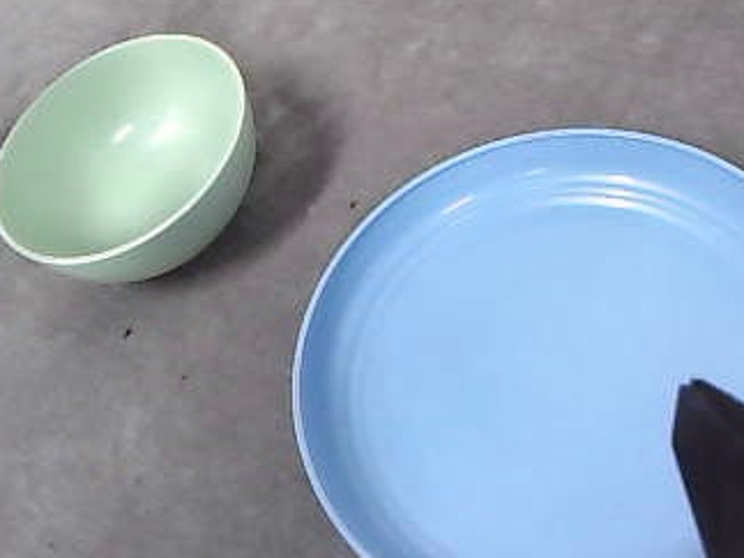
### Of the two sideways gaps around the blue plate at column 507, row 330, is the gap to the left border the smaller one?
no

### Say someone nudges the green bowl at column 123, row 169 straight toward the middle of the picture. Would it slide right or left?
right

